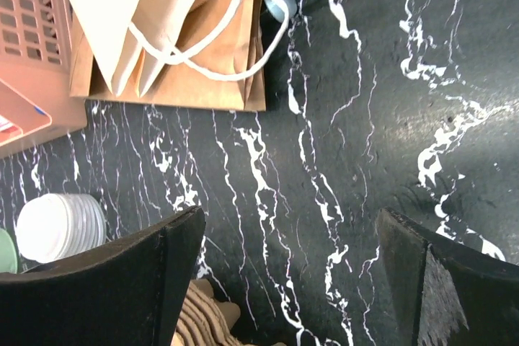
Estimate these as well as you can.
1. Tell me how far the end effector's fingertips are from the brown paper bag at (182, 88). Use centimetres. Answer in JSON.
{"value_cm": 18.7}
